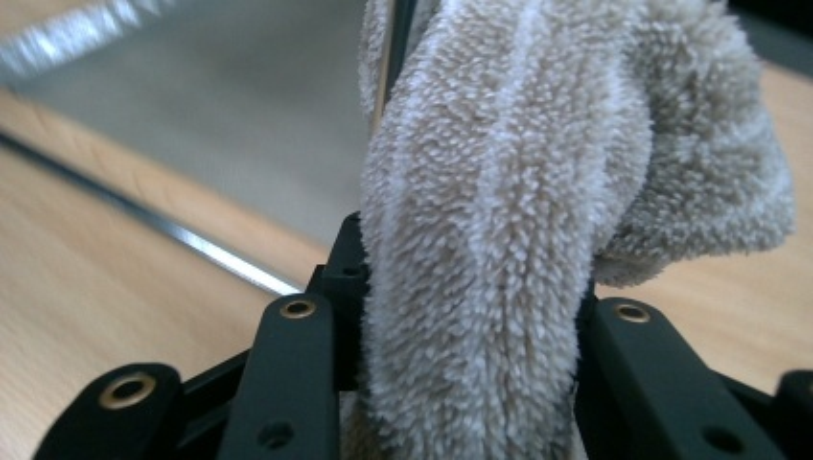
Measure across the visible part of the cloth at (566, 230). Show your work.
Actual size ≈ 8.0 cm
Edge pixels: (363, 230), (790, 230)
Size in pixels = 790 - 363 = 427 px
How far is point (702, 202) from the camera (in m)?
0.075
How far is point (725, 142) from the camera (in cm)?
7.2
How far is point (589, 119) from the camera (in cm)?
6.9
